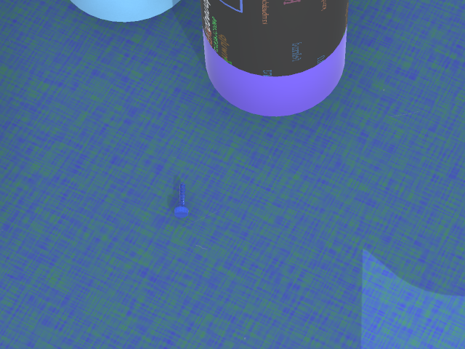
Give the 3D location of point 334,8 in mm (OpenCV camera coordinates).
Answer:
(50, -81, 765)

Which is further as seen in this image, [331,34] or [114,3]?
[114,3]

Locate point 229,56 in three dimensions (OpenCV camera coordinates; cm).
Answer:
(-0.1, -6.0, 79.2)

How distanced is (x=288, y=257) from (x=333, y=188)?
46 mm

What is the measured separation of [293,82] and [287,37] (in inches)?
1.71

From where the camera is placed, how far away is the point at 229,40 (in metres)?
0.78

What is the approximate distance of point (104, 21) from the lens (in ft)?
2.83

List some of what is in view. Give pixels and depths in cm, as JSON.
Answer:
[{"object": "bolt", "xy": [182, 209], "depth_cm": 79.7}]

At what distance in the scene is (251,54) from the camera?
30.69 inches

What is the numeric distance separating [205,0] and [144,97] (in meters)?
0.09

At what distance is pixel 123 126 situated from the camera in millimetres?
829

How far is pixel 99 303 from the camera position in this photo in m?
0.78

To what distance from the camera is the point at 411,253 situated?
78.9 centimetres

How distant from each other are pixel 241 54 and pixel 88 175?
0.10 m

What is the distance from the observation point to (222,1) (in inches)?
29.64

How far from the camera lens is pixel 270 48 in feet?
2.53
